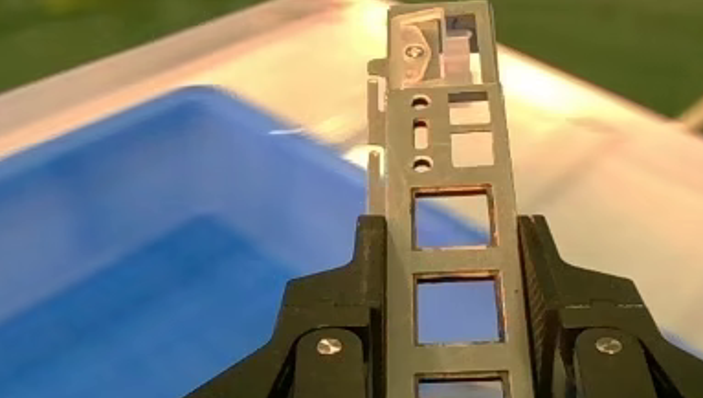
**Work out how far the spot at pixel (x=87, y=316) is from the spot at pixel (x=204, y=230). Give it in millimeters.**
approx 80 mm

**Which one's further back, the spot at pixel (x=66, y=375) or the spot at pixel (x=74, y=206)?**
The spot at pixel (x=74, y=206) is the farther one.

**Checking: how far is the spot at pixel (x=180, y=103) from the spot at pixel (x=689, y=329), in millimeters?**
About 291 mm apart.

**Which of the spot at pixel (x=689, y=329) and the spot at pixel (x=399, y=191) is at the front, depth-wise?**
Pretty sure it's the spot at pixel (x=399, y=191).

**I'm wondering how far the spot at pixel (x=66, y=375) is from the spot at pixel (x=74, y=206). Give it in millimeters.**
Approximately 100 mm.

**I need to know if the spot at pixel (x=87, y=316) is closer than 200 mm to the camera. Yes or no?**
no

